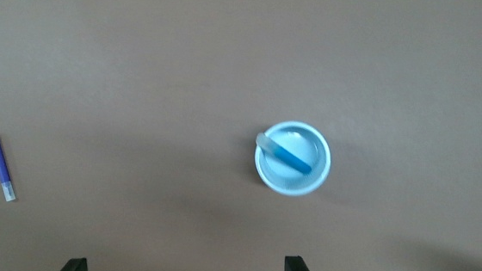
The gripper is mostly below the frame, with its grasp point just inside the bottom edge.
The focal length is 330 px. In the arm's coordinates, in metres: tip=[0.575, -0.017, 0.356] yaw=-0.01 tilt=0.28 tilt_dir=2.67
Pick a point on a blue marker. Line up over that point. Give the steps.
Blue marker: pixel (286, 154)
Going straight down, the gripper lands at: (257, 180)
Gap right in the image ≈ 0.045 m
Gap up in the image ≈ 0.041 m
Image right, in the arm's axes = (cos(yaw), sin(yaw)) = (cos(-0.01), sin(-0.01)) = (1.000, -0.010)
Image up, in the arm's axes = (-sin(yaw), cos(yaw)) = (0.010, 1.000)
Move = gap right * image right + gap up * image up = 0.045 * (1.000, -0.010) + 0.041 * (0.010, 1.000) = (0.045, 0.041) m
New position = tip + move = (0.575, -0.017) + (0.045, 0.041) = (0.620, 0.024) m
Length of the move = sqrt(0.045^2 + 0.041^2) = 0.061 m
Lined up before the move (within 0.02 m)? 0.061 >= 0.02, so no
